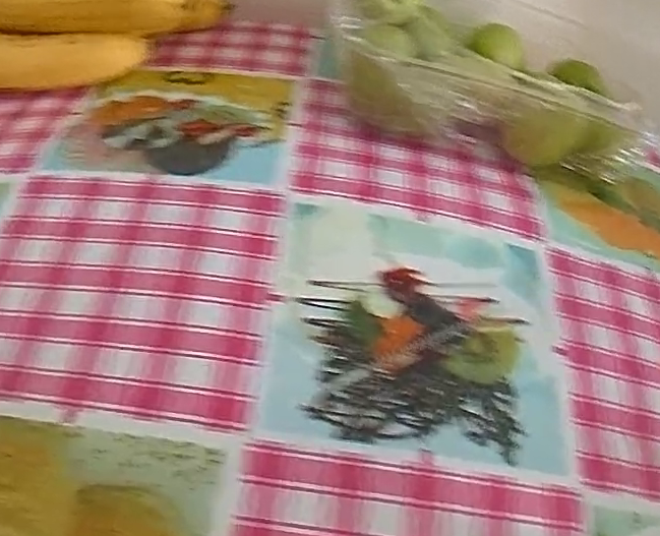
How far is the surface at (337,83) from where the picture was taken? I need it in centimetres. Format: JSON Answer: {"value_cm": 37.6}
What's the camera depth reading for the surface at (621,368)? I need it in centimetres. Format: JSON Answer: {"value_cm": 25.3}
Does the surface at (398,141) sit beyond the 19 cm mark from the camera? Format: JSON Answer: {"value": true}
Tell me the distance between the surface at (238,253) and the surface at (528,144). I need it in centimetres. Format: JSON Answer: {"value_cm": 17.3}
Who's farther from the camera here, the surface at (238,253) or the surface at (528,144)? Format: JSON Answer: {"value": "surface at (528,144)"}
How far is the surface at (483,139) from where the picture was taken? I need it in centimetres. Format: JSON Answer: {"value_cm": 33.2}
